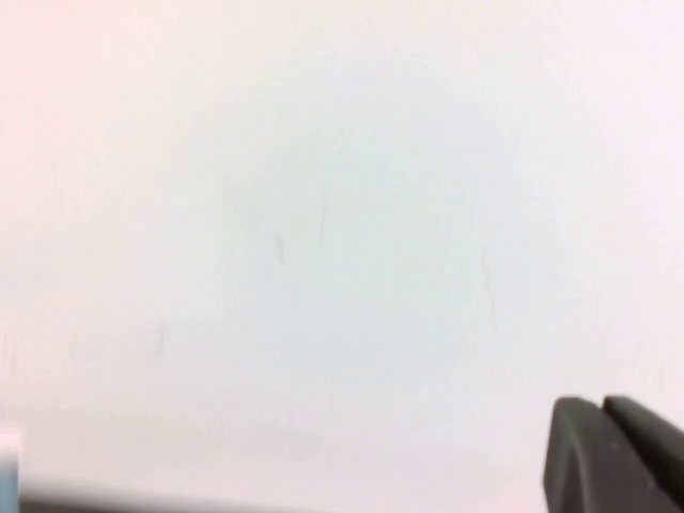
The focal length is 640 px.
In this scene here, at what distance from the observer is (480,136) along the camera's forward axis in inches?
22.64

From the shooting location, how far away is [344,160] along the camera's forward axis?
58.1 centimetres

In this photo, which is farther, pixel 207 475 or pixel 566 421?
pixel 207 475

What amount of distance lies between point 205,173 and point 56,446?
1.045 ft

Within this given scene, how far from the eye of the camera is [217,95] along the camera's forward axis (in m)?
0.58

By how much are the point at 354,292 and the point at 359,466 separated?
183 mm

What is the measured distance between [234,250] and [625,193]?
356mm

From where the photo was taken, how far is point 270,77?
573mm

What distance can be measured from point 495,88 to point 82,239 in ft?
1.31

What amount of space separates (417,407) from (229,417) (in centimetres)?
18.6

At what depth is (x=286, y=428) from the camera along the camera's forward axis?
2.112ft

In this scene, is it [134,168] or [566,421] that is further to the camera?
[134,168]

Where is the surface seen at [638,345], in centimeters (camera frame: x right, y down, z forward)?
(28.4, 7.5, 60.7)

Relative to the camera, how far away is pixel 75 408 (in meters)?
0.65

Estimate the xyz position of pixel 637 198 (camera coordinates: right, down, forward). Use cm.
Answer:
(27.1, -6.0, 58.1)

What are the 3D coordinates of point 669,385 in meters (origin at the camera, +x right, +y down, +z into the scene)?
(0.316, 0.113, 0.613)

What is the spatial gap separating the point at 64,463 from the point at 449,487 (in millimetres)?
388

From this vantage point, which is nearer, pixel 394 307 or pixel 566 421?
pixel 566 421

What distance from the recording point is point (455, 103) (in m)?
0.57

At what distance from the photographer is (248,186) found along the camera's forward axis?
588mm

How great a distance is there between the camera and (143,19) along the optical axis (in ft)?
1.88
